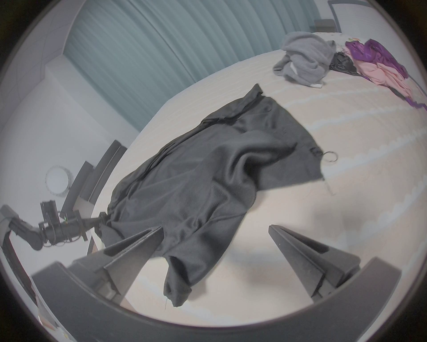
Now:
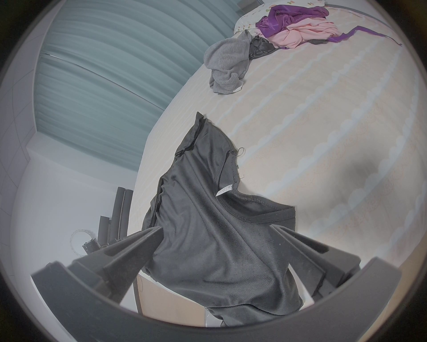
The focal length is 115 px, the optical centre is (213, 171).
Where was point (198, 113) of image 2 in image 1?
[257, 85]
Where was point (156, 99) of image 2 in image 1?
[192, 69]
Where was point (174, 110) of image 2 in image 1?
[210, 83]
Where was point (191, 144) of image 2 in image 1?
[235, 117]
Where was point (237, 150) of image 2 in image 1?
[323, 152]
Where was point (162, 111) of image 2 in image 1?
[192, 83]
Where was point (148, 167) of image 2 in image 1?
[154, 129]
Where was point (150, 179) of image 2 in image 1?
[151, 142]
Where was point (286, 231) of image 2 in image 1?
on the gripper
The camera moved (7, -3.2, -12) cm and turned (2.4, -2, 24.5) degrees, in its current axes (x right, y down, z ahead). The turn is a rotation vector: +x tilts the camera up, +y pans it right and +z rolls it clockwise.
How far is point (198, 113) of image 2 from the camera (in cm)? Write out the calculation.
Same point in image 1: (257, 85)
Lens distortion: too large to triangulate
Depth ≈ 34.8 cm
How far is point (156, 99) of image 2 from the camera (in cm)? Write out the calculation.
Same point in image 1: (192, 69)
Lens distortion: too large to triangulate
Depth ≈ 127.7 cm
